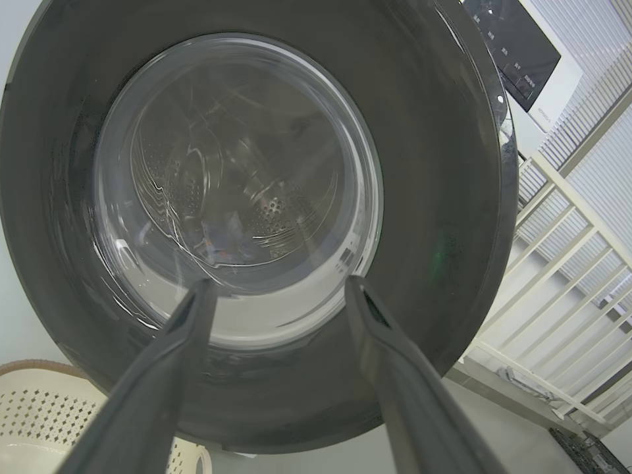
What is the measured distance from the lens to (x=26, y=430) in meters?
0.38

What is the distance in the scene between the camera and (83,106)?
26.2 centimetres

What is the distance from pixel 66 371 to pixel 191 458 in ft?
0.64

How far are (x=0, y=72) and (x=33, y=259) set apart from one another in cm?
17.7

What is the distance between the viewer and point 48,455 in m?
0.39

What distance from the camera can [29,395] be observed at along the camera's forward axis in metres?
0.37

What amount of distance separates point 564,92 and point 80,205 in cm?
54.5

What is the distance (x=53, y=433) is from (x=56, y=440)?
0.01 metres

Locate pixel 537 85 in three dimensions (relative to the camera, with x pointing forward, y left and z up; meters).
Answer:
(0.367, -0.247, 0.169)

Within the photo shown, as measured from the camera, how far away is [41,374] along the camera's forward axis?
368mm

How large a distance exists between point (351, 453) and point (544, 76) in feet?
2.64

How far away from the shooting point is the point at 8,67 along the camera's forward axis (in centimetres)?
25.6

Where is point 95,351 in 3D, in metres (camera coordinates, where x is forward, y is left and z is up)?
(0.312, 0.226, -0.118)

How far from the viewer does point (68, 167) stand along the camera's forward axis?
0.916 feet

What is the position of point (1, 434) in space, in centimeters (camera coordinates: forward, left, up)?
(36.6, 40.0, -25.4)

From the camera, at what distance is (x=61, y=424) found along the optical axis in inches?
15.74

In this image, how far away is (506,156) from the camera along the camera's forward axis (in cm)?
21.7
